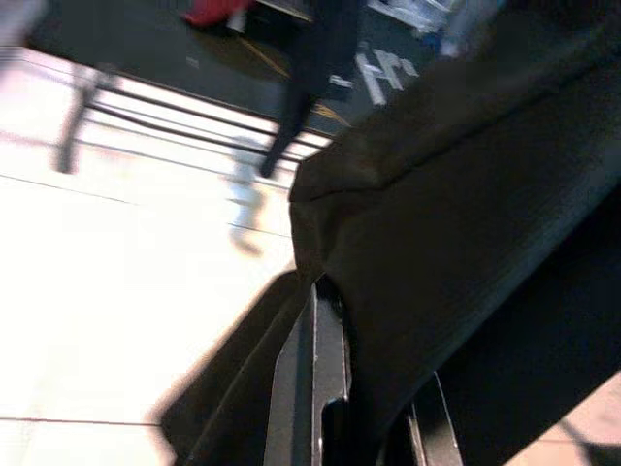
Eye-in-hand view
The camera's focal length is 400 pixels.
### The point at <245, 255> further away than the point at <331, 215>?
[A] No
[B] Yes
[B]

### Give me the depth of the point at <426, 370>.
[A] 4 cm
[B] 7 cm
[B]

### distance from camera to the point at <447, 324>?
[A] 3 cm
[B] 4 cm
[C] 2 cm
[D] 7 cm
[D]

